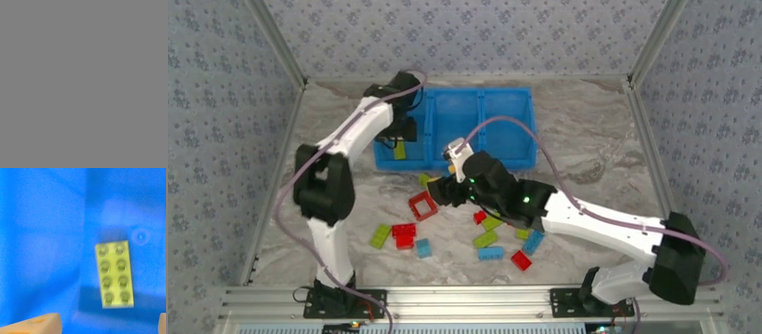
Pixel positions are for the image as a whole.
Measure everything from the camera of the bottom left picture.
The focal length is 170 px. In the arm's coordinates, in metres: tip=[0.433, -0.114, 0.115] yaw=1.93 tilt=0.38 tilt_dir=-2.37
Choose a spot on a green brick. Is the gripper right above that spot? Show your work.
Green brick: at (113, 274)
Going straight down, the gripper lands at: (120, 289)
Offset right in the picture ≈ -0.007 m
Offset up in the picture ≈ 0.015 m
Picture right, in the arm's axes = (cos(yaw), sin(yaw)) = (cos(1.93), sin(1.93)) = (-0.352, 0.936)
Picture up, in the arm's axes = (-sin(yaw), cos(yaw)) = (-0.936, -0.352)
Move = offset right × picture right + offset up × picture up = -0.007 × (-0.352, 0.936) + 0.015 × (-0.936, -0.352) = (-0.012, -0.012) m
New position = tip + move = (0.433, -0.114) + (-0.012, -0.012) = (0.421, -0.126) m
Length of the move = √((-0.012)² + (-0.012)²) = 0.017 m
Lined up (within 0.02 m)? 0.017 < 0.02, so yes
